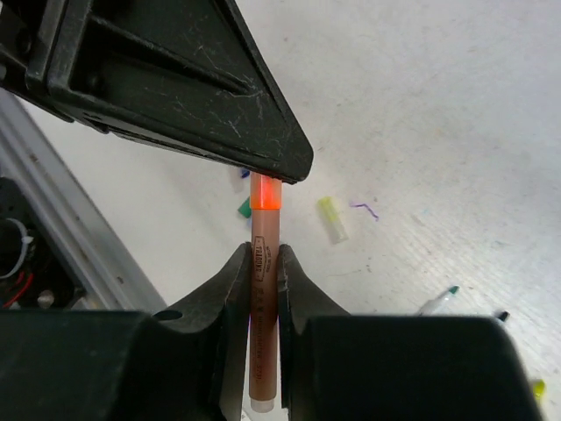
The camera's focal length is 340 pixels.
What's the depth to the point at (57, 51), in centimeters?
Roughly 8.9 centimeters.
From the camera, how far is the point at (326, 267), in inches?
Roughly 11.3 inches.
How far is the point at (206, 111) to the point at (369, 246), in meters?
Roughly 0.201 meters.
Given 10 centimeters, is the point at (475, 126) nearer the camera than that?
No.
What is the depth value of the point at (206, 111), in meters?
Roughly 0.113 meters.
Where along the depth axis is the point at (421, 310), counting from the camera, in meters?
Roughly 0.256 meters.
